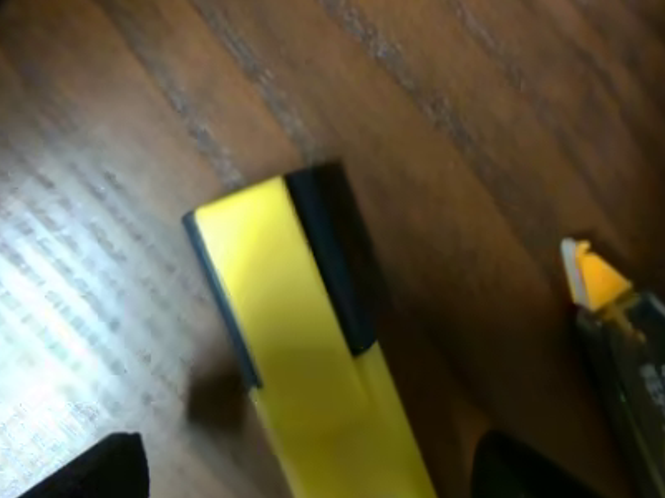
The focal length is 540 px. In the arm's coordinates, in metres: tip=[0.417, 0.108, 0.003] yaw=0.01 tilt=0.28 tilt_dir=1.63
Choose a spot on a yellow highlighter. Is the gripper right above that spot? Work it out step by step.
Yellow highlighter: pixel (310, 375)
Going straight down, the gripper lands at: (304, 471)
Offset right in the picture ≈ 0.001 m
Offset up in the picture ≈ 0.018 m
Picture right, in the arm's axes = (cos(yaw), sin(yaw)) = (cos(0.01), sin(0.01)) = (1.000, 0.010)
Picture up, in the arm's axes = (-sin(yaw), cos(yaw)) = (-0.010, 1.000)
Move = offset right × picture right + offset up × picture up = 0.001 × (1.000, 0.010) + 0.018 × (-0.010, 1.000) = (0.001, 0.018) m
Target = tip + move = (0.417, 0.108) + (0.001, 0.018) = (0.418, 0.126) m
Length of the move = √(0.001² + 0.018²) = 0.018 m
Lined up (within 0.02 m)? 0.018 < 0.02, so yes
